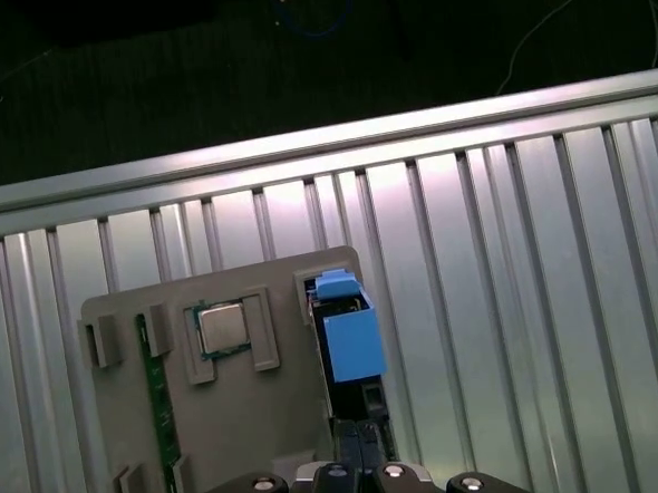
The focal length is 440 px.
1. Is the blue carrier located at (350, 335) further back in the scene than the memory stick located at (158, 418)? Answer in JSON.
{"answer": false}
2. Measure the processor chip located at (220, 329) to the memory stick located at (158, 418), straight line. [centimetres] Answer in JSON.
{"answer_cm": 7.0}
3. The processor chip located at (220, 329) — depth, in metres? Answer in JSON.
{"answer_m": 0.308}
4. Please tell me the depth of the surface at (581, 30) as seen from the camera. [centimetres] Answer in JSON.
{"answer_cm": 119.6}
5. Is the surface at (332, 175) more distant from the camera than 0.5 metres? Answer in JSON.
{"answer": false}
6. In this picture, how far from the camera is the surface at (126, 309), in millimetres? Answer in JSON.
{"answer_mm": 315}
